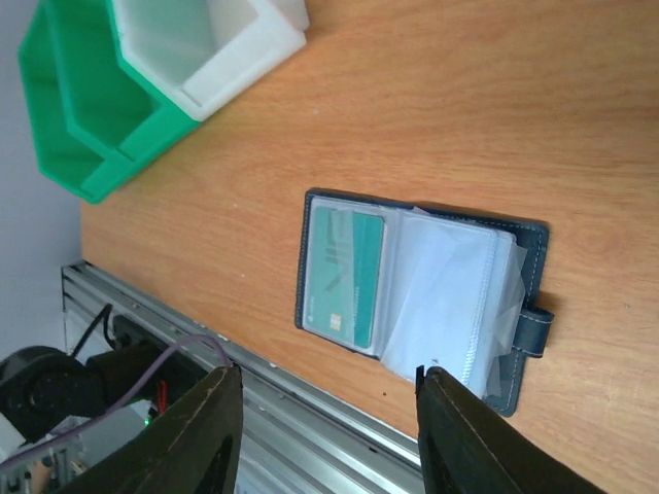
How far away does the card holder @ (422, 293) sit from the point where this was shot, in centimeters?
22.5 cm
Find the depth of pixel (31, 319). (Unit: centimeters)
64.5 cm
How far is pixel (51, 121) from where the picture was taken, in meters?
0.449 m
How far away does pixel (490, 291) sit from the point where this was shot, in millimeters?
198 mm
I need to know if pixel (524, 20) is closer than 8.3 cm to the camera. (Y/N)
N
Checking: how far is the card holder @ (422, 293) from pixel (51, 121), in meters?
0.455 m
